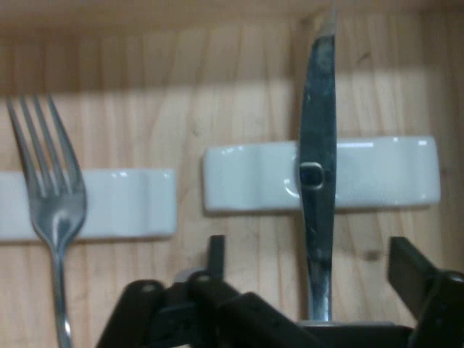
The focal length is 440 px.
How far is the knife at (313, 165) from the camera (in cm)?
22.0
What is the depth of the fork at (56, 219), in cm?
22.4
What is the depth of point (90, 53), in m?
0.241
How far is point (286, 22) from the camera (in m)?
0.241
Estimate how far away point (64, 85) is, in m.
0.239
